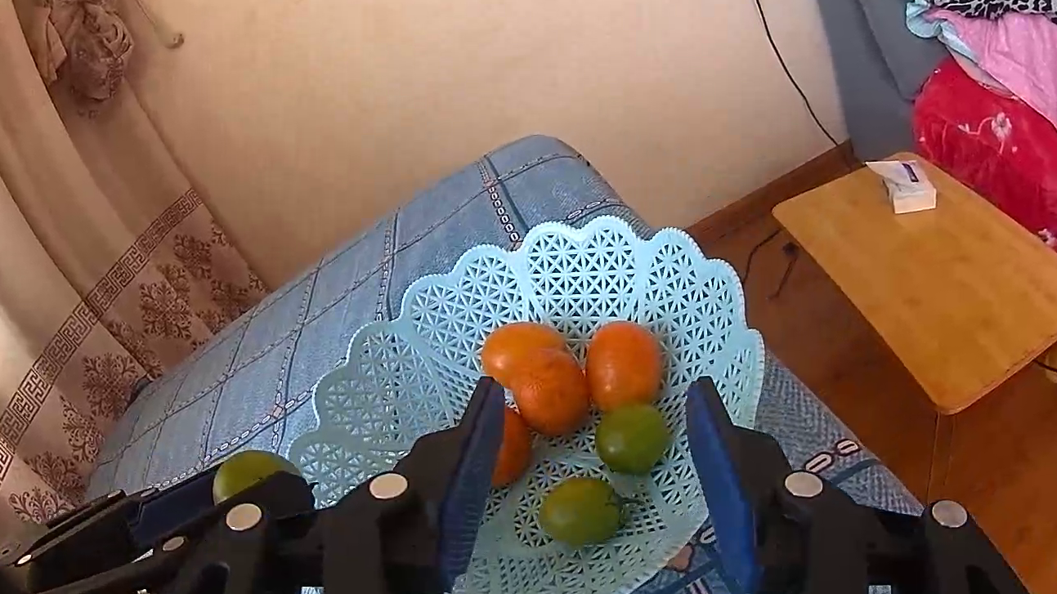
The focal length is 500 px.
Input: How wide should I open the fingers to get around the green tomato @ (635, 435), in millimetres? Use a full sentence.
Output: The green tomato @ (635, 435) measures 30 millimetres across.
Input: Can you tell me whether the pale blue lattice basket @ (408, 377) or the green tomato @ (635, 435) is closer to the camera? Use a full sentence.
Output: Of the two, the pale blue lattice basket @ (408, 377) and the green tomato @ (635, 435), the one nearest the camera is the green tomato.
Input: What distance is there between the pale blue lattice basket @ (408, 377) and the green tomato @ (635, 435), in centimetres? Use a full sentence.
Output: The real-world distance between the pale blue lattice basket @ (408, 377) and the green tomato @ (635, 435) is approximately 14.2 centimetres.
